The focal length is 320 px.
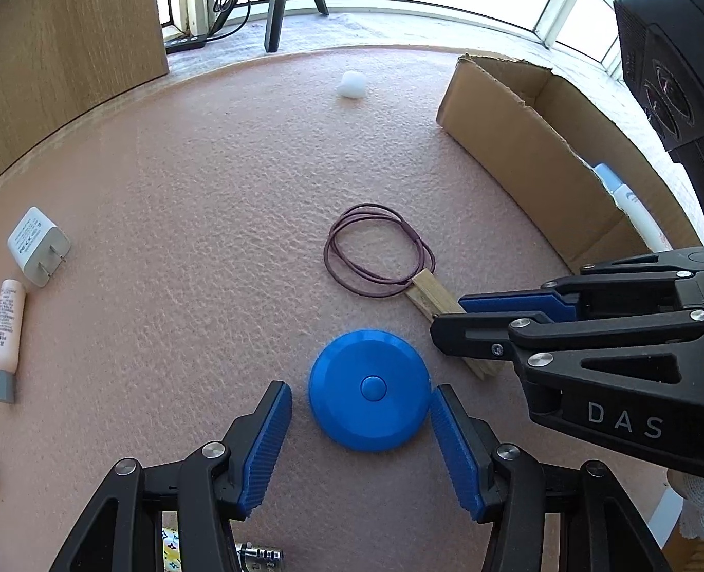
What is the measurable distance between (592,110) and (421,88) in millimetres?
182

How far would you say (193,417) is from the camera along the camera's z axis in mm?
113

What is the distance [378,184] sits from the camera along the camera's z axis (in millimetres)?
183

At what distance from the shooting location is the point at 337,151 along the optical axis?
192 mm

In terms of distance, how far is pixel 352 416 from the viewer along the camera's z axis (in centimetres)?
11.2

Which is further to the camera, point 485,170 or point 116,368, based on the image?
point 485,170

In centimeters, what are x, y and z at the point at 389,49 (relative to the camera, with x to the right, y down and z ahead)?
(4.1, -28.3, 29.7)

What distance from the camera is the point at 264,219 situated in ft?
0.528

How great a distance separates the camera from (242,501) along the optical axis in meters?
0.060

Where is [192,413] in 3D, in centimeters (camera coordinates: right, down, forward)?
(-6.8, 5.3, 11.4)

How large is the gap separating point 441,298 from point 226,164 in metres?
0.150

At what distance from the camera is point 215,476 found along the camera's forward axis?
0.065 meters

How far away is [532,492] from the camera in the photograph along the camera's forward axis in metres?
0.053

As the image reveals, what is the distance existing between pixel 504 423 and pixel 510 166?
0.161 meters

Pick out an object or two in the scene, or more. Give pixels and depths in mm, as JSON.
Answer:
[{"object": "clothespin", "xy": [434, 294], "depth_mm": 148}, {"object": "blue round disc", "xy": [370, 388], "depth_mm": 116}, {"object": "patterned lighter", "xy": [262, 568], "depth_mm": 82}]

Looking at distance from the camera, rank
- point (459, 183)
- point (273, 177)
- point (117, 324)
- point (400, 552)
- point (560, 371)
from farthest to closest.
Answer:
point (459, 183) → point (273, 177) → point (117, 324) → point (400, 552) → point (560, 371)

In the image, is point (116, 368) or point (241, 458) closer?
point (241, 458)

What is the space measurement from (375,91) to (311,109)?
6.7cm
